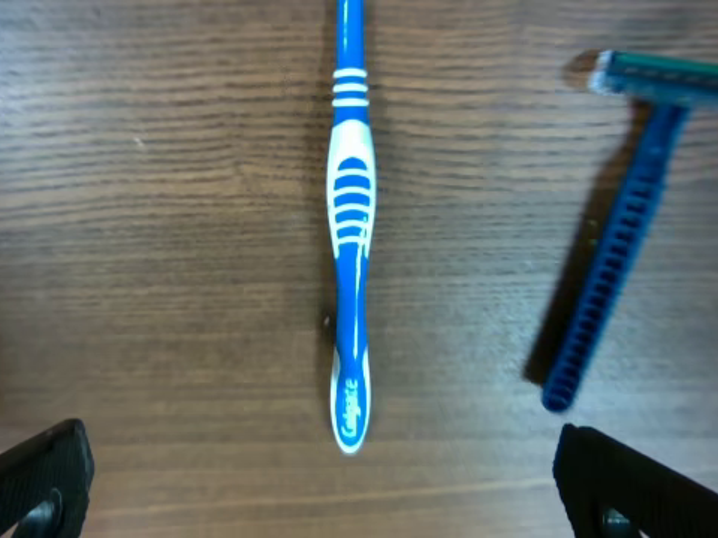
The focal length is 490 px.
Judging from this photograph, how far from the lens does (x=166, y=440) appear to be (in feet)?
0.563

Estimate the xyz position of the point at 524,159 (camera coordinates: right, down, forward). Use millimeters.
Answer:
(48, -32, 142)

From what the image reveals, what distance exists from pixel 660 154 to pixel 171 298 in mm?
149

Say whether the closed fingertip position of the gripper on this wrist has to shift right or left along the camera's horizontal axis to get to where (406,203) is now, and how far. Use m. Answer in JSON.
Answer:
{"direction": "right", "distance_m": 0.019}

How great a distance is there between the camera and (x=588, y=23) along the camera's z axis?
0.422 feet

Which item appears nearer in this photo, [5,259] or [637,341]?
[5,259]

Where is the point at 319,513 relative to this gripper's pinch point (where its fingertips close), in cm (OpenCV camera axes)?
(-1.1, 6.4, 10.0)

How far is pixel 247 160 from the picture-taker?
5.25 inches

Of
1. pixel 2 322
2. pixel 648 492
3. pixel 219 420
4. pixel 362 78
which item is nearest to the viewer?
pixel 648 492

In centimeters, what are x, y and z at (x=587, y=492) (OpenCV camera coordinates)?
(4.0, 4.0, 8.7)

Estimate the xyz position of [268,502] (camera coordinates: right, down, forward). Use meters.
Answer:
(-0.036, 0.092, 0.189)

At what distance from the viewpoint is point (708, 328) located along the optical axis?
17.6 centimetres

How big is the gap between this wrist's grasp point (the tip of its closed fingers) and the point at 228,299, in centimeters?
7.1

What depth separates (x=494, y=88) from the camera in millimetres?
133

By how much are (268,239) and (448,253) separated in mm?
55

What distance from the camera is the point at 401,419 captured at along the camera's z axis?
178 millimetres

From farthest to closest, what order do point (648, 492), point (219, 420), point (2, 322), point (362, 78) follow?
point (219, 420) → point (2, 322) → point (362, 78) → point (648, 492)

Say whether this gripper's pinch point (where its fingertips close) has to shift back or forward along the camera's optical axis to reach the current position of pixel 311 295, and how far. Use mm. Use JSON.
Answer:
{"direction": "forward", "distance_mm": 59}

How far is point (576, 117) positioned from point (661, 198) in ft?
0.133

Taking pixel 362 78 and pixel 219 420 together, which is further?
pixel 219 420

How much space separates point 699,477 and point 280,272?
19.7cm

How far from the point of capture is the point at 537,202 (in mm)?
148

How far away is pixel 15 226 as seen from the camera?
13.4cm

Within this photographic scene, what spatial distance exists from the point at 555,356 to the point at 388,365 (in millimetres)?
58

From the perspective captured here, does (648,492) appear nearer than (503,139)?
Yes

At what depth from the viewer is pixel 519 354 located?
172mm

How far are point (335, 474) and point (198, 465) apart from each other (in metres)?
0.052
